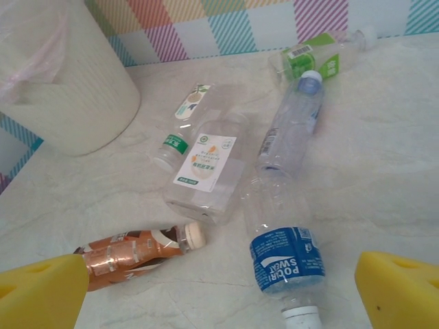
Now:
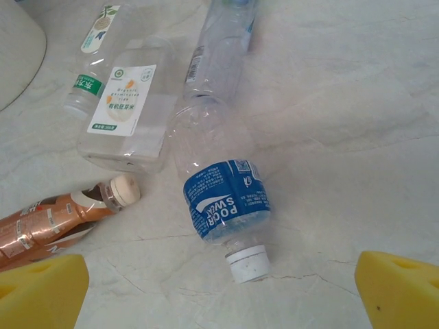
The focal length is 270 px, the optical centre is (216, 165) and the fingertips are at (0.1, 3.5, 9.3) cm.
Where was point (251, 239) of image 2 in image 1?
[306, 299]
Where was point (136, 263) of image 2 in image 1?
[194, 302]
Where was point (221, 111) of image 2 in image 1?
[289, 184]
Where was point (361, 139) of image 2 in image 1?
[412, 226]
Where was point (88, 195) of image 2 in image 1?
[166, 235]
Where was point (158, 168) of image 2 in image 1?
[224, 221]
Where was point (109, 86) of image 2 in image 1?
[195, 148]
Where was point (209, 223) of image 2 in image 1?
[271, 277]
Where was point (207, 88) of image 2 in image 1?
[277, 163]
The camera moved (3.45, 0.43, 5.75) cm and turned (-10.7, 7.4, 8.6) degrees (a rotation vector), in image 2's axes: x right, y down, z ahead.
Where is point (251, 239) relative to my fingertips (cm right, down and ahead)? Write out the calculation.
Match in image 1: (306, 299)
Lens distortion: small
Corrected for the turn = (306, 299) rotated by (10.7, -7.4, -8.6) degrees = (278, 227)
Disparity in x = 278 - 251 = 27 px
Pixels from centre = 278 - 216 = 62 px
Depth = (focal length * move right - pixels from centre * move ahead) / disparity = (270 * 3.45 - 62 * 5.75) / 27 = (931.5 - 356.5) / 27 = 575 / 27 = 21.3 cm
Right of the camera = (x - centre x) * depth / focal length = (251 - 216) * 21.3 / 270 = 2.8 cm
Down from the camera = (y - centre y) * depth / focal length = (239 - 165) * 21.3 / 270 = 5.8 cm
From the fingertips = (right, down, depth) - fingertips = (2.8, 5.8, 21.3) - (0.1, 3.5, 9.3) = (2.7, 2.3, 12.0) cm
Would the fingertips close on that exact spot? no
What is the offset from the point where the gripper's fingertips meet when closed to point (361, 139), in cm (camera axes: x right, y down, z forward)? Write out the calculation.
Match in image 1: (412, 226)
Lens distortion: small
Corrected for the turn = (412, 226) rotated by (10.7, -7.4, -8.6) degrees = (363, 147)
Disparity in y = 147 - 139 = 8 px, too small to triangulate
Depth by eye: about 24.6 cm
Right of the camera: about 13.4 cm
Down from the camera: about -2.4 cm
From the fingertips = (right, down, depth) - fingertips = (13.4, -2.4, 24.6) - (0.1, 3.5, 9.3) = (13.3, -5.9, 15.3) cm
Would the fingertips close on that exact spot? no
